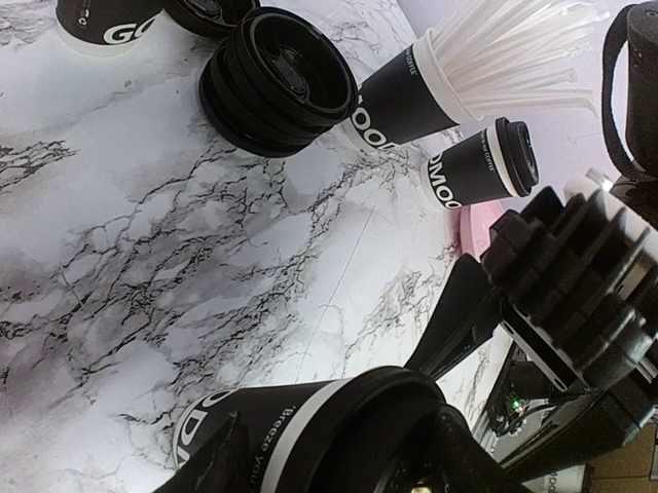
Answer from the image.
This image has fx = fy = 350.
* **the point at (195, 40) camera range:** 8.0 inches.
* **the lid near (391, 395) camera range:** 3.7 inches.
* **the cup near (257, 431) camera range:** 3.6 inches.
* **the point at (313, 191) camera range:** 10.1 inches.
